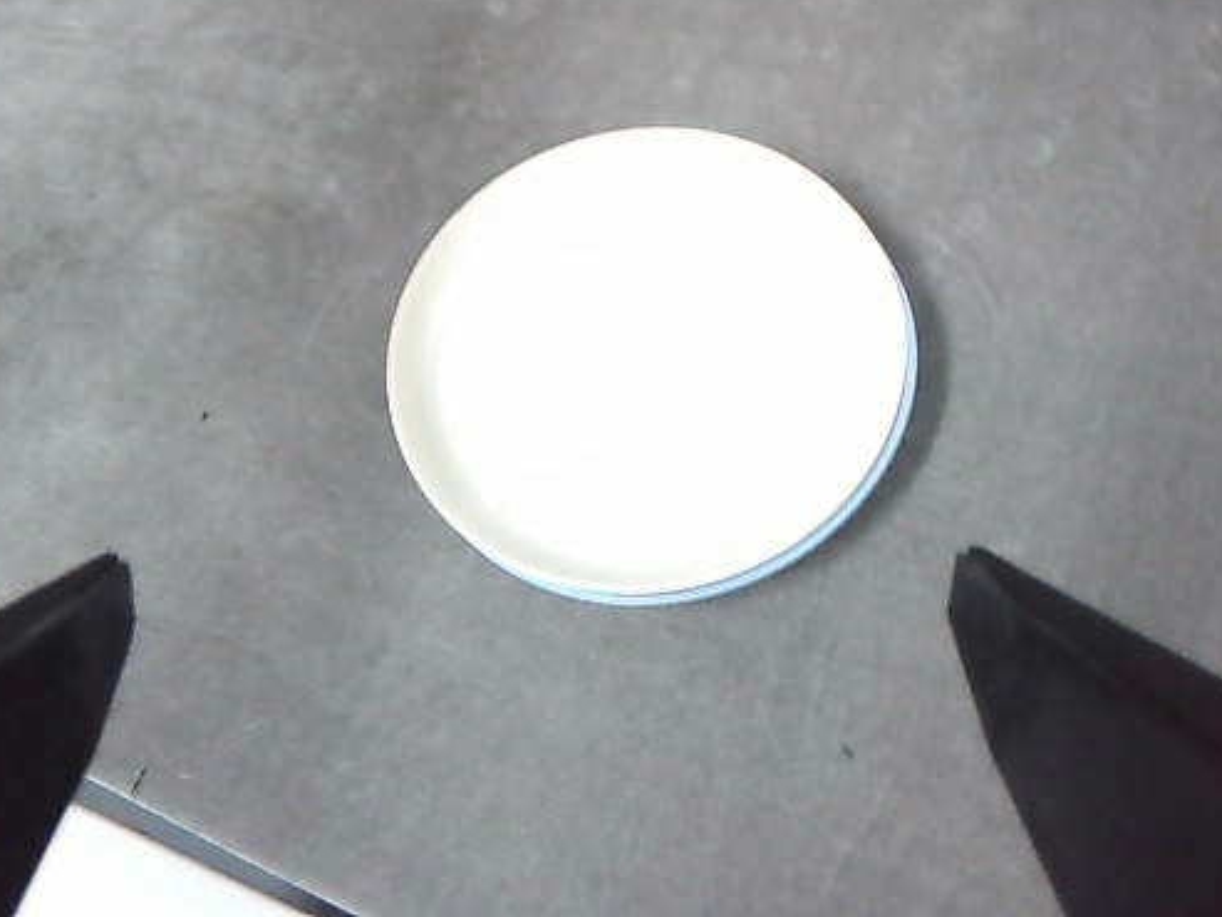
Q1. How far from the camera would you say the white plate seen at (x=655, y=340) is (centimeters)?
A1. Looks like 46.9 centimeters.

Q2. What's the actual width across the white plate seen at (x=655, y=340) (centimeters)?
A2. Roughly 20.2 centimeters.

